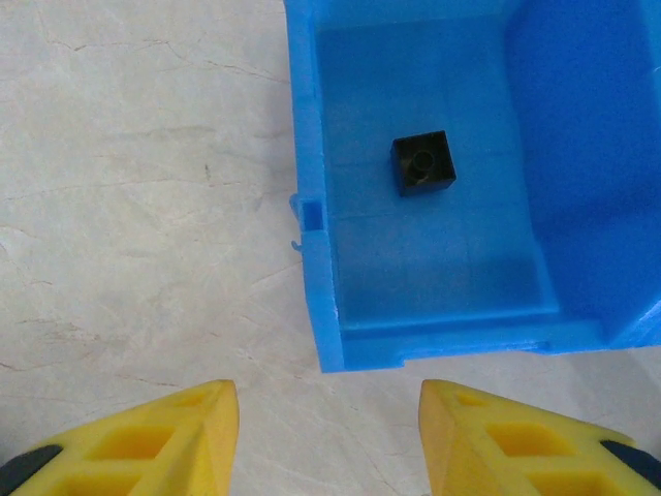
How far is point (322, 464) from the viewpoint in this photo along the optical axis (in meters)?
0.245

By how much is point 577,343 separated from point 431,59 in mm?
201

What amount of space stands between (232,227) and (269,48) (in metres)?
0.130

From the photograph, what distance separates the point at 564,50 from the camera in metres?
0.215

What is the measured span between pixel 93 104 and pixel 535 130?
11.65 inches

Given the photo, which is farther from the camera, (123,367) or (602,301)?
(123,367)

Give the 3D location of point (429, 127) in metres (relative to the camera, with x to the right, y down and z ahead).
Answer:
(0.070, -0.081, 0.270)

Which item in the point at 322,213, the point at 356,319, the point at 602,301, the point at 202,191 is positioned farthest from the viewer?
the point at 202,191

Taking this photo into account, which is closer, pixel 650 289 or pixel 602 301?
pixel 650 289

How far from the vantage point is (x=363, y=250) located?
0.258 metres

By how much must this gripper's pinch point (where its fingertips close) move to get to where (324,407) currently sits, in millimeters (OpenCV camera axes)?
(-1, 62, 156)

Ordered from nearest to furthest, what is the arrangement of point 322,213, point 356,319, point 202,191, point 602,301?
point 322,213 → point 602,301 → point 356,319 → point 202,191

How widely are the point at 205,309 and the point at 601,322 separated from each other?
8.76 inches

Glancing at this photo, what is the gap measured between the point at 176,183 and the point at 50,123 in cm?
10.3

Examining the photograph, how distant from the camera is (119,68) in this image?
285 millimetres

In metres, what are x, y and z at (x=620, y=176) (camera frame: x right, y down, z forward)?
(0.133, -0.033, 0.180)

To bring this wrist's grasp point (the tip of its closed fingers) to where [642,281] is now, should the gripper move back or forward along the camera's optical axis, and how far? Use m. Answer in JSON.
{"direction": "forward", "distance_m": 0.077}

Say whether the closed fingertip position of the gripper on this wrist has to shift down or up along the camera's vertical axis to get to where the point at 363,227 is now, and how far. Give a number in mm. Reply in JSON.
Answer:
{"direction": "up", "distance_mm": 49}

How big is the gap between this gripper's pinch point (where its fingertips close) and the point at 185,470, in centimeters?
3.8

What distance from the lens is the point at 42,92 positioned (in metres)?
0.285

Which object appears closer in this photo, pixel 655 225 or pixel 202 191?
pixel 655 225

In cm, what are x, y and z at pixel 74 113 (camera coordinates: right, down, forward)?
(-17.5, -9.6, 28.2)

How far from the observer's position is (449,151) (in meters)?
0.243

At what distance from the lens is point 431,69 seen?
0.906ft

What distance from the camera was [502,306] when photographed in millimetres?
247

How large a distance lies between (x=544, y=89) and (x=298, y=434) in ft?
0.828

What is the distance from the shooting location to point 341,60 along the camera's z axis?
280mm
